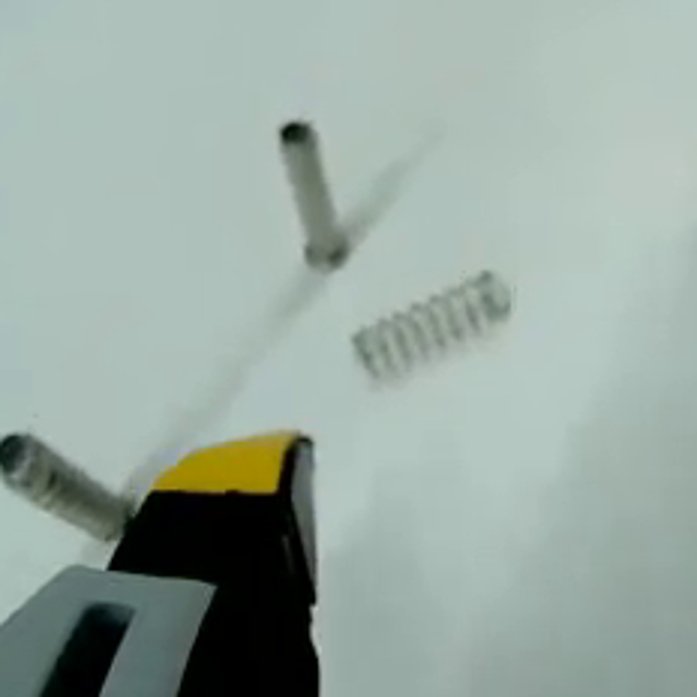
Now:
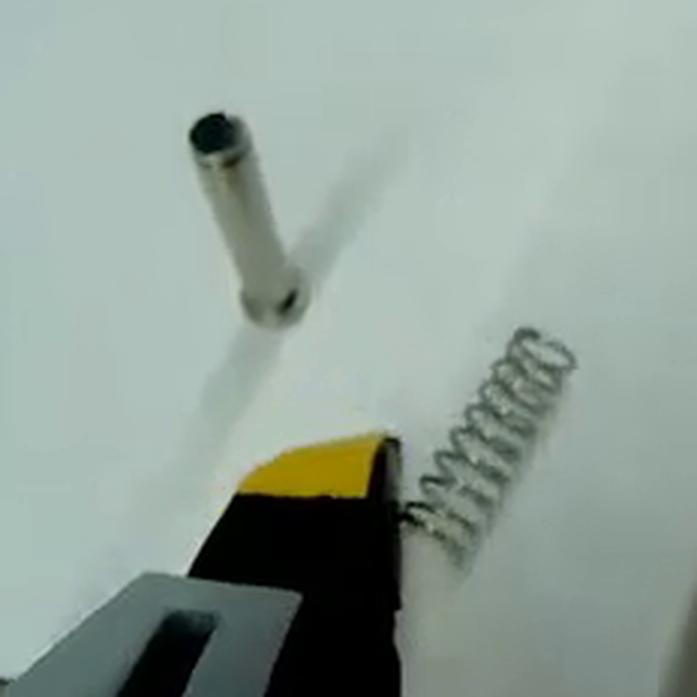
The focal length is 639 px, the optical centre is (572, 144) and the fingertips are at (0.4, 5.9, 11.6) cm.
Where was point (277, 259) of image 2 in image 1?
[331, 223]
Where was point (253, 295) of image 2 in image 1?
[313, 247]
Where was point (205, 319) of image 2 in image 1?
[270, 265]
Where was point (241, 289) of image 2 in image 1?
[305, 242]
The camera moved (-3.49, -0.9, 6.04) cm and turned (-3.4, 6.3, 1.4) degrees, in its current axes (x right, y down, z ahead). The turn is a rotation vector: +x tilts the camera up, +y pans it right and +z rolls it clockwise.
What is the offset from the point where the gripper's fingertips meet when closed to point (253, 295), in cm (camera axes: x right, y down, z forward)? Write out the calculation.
Match in image 1: (313, 247)
Lens distortion: too large to triangulate
Estimated depth ≈ 12.6 cm
Right of the camera ≈ -7.0 cm
Down from the camera ≈ 3.4 cm
From the fingertips = (right, down, depth) - fingertips = (-7.0, 3.4, 12.6) - (0.4, 5.9, 11.6) = (-7.4, -2.5, 1.0) cm
Between the fingers? no
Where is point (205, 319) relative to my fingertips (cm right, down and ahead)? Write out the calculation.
Match in image 1: (270, 265)
Lens distortion: too large to triangulate
Estimated depth ≈ 12.9 cm
Right of the camera ≈ -8.7 cm
Down from the camera ≈ 4.2 cm
From the fingertips = (right, down, depth) - fingertips = (-8.7, 4.2, 12.9) - (0.4, 5.9, 11.6) = (-9.1, -1.7, 1.3) cm
Between the fingers? no
